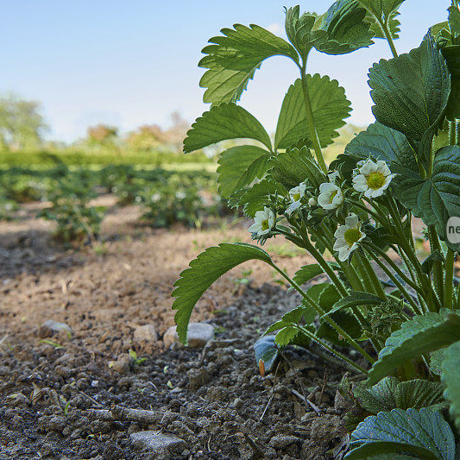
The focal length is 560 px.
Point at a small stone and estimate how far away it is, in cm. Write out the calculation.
Location: (159, 443)
Endpoints: (129, 437), (185, 448)
Size in the image = sqrt((185 - 129)^2 + (448 - 437)^2) = 57 px
True size ≈ 4.3 cm
Distance from the camera = focal length * true size / size in the image = 560 * 4.3 / 57 = 42.2 cm
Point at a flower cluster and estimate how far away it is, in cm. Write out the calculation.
Location: (332, 202)
Endpoints: (253, 233), (394, 174)
Size in the image = sqrt((394 - 253)^2 + (233 - 174)^2) = 153 px
True size ≈ 9.7 cm
Distance from the camera = focal length * true size / size in the image = 560 * 9.7 / 153 = 35.5 cm
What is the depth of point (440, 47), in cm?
35.3
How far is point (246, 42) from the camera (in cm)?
41.8
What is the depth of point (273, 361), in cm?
53.6
